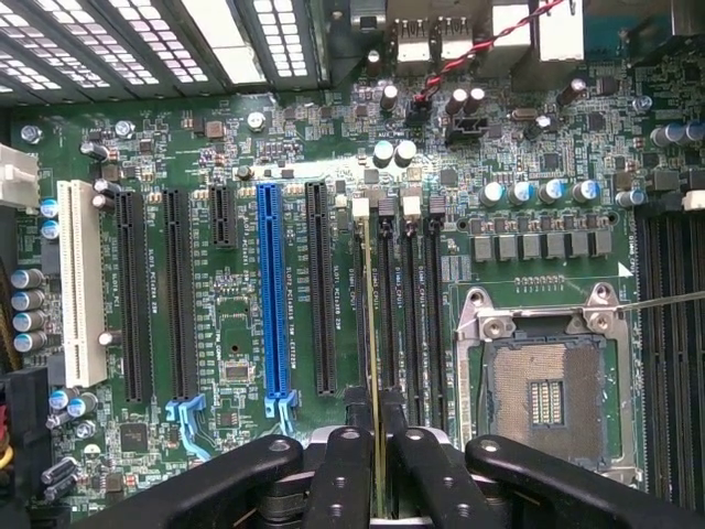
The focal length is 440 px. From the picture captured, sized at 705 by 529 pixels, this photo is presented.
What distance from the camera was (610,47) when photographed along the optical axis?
0.189 metres

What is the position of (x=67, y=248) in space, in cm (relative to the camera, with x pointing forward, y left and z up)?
(17.8, 11.7, 0.9)

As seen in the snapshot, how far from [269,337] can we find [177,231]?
2.39 inches

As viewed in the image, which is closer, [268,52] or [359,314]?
[268,52]

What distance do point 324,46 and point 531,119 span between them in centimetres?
9.6

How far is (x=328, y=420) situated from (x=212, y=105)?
0.489 ft

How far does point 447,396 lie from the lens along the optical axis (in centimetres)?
18.9

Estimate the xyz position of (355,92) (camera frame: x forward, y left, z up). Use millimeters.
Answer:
(192, -2, 79)

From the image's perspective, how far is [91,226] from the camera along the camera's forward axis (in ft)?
0.606

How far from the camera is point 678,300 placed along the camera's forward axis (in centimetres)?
18.0

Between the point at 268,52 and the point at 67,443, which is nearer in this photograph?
the point at 268,52

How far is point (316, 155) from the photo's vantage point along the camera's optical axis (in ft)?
0.629

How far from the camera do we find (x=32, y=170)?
0.188 metres

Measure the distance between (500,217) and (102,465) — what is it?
0.683ft

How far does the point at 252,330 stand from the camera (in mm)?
191

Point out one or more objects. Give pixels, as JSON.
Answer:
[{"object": "gpu", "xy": [371, 331]}]

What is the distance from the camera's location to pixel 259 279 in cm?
19.1
